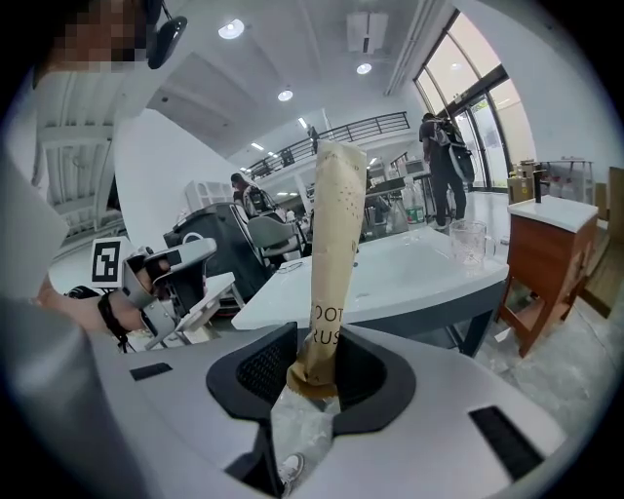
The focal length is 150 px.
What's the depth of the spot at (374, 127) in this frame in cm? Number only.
430.2
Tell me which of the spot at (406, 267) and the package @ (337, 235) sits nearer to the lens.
package @ (337, 235)
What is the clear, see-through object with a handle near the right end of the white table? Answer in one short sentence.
It is a clear mug.
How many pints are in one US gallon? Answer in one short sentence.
There are eight pints in one US gallon.
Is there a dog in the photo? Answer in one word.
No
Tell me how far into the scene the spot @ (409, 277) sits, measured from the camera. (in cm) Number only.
30.4
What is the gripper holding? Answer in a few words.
A long tan paper packet.
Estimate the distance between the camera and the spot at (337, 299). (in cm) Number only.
7.6
